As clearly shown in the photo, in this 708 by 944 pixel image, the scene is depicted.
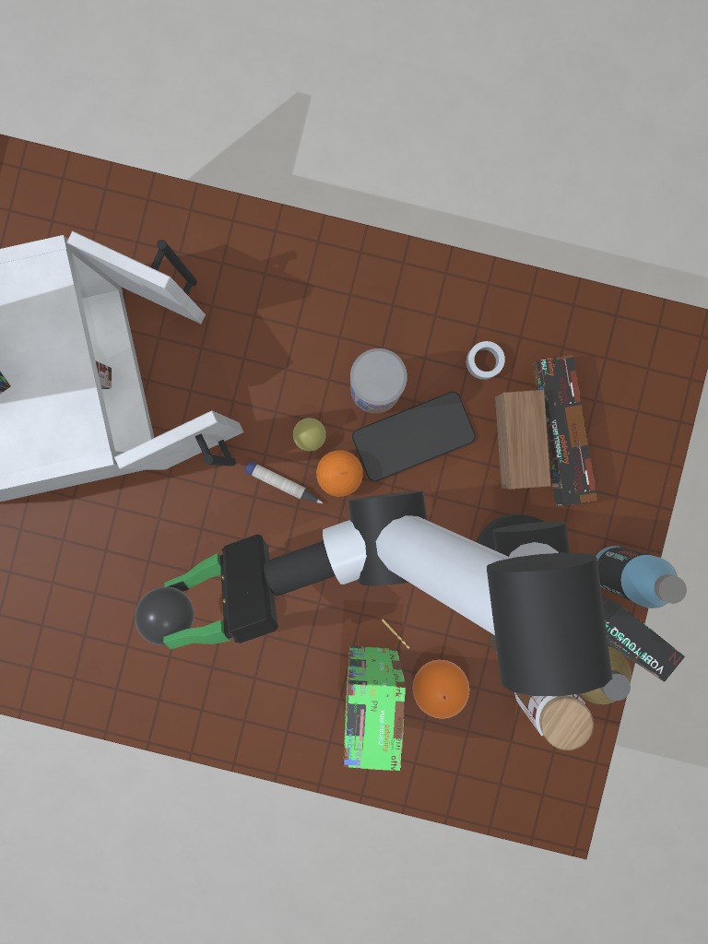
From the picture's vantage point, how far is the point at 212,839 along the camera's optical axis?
1534 mm

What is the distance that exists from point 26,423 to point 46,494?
0.208 m

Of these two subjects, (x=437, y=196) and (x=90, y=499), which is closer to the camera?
(x=90, y=499)

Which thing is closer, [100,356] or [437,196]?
[100,356]

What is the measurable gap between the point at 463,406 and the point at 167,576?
45.1 cm

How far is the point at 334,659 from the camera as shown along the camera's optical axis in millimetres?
930

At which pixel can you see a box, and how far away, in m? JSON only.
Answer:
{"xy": [565, 431], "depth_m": 0.890}

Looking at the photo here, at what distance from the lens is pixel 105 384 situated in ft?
2.929

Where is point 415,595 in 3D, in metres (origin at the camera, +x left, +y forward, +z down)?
(-0.081, 0.930, 0.163)

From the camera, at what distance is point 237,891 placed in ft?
5.032

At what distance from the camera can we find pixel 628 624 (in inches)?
29.70

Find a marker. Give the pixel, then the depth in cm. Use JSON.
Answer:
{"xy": [279, 482], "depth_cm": 91.4}

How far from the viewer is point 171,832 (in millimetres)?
1534

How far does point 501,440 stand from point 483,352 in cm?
12.1

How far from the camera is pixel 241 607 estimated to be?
772 millimetres

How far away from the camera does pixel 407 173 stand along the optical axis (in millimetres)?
1538

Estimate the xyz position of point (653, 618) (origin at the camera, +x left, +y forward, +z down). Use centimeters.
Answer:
(-65.4, 153.5, 31.9)

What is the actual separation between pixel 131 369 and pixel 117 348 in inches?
1.26

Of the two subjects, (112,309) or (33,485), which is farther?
(112,309)
